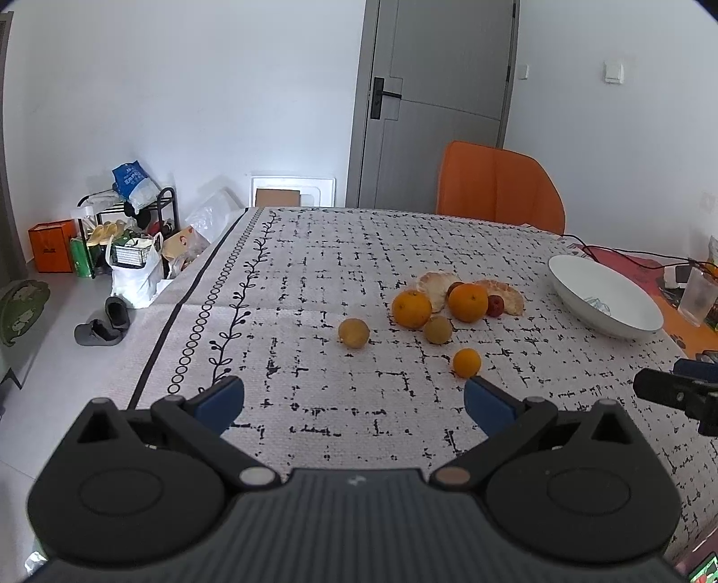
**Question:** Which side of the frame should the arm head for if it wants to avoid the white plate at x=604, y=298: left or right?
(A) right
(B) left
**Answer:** B

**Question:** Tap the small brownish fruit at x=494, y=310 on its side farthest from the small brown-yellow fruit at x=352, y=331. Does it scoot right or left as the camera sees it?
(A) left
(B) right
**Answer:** A

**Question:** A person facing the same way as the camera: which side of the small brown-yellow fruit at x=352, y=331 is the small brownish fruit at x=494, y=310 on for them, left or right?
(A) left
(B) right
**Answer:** B

